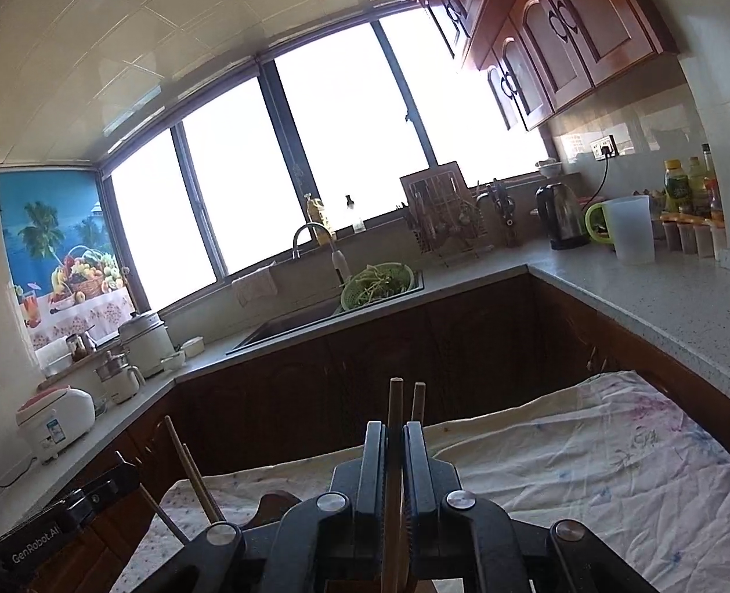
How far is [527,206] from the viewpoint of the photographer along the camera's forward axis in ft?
4.688

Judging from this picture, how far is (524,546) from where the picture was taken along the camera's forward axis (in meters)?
0.058

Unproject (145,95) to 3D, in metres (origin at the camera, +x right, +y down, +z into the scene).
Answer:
(-1.293, -1.219, 1.562)

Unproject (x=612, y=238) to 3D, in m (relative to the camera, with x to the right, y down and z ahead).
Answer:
(0.603, -0.164, 0.723)

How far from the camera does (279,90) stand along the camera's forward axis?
1763 millimetres

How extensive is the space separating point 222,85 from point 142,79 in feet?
1.679

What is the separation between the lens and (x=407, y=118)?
5.642 ft

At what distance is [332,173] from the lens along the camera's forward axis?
182.1 cm

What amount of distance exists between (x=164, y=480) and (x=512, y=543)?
1422 mm

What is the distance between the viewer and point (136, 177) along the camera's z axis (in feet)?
6.435

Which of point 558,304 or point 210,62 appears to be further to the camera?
point 210,62

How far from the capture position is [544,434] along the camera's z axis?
0.370 metres

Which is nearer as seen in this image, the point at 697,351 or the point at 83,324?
the point at 697,351

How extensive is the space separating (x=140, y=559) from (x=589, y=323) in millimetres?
965

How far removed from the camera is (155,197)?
6.475ft

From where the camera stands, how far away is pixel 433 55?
162.5 cm

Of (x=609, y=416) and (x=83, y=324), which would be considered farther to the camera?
(x=83, y=324)

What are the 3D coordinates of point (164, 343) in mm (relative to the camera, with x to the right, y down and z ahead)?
(-1040, 211, 1631)

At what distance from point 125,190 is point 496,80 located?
91.44 inches

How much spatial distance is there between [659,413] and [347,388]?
40.87 inches

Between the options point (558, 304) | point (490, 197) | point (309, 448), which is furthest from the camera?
point (490, 197)

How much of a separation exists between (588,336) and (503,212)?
0.827 metres

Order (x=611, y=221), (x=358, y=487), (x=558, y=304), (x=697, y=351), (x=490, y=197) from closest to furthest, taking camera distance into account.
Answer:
(x=358, y=487) < (x=697, y=351) < (x=611, y=221) < (x=558, y=304) < (x=490, y=197)
